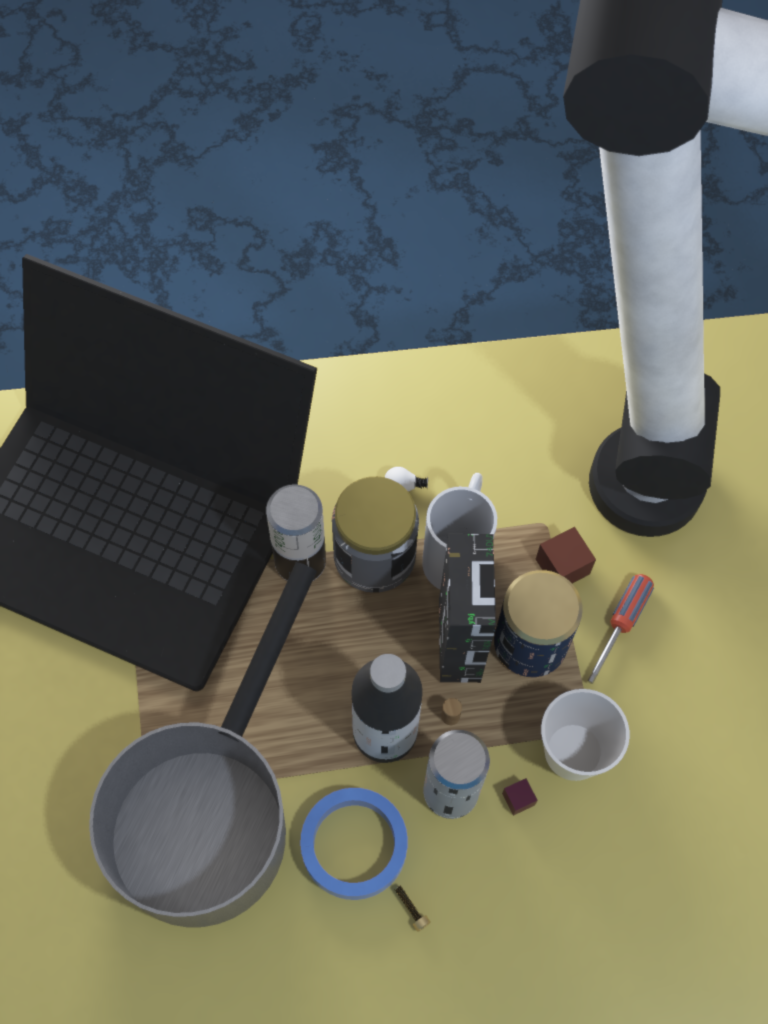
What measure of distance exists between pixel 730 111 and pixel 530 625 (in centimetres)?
52.3

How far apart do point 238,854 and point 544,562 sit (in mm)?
416

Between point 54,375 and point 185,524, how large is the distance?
0.678 feet

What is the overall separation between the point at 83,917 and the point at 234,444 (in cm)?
47.5

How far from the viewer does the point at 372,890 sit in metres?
1.24

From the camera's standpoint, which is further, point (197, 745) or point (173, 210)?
point (173, 210)

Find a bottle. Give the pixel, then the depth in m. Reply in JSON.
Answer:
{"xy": [386, 708], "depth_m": 1.167}

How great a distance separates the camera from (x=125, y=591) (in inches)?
53.62

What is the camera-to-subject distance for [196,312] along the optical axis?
2.28m

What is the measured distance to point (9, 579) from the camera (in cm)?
136.6

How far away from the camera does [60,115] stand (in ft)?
8.02

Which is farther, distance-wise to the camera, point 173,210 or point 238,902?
point 173,210

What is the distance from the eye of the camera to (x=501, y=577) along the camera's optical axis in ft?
4.55

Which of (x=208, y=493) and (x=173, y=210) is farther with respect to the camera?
(x=173, y=210)

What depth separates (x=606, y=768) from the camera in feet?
4.04

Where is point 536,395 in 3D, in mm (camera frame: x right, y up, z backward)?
(167, 127, -1475)

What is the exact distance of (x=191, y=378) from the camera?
1330 mm

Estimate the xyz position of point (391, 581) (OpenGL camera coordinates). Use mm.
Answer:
(8, -70, -1352)
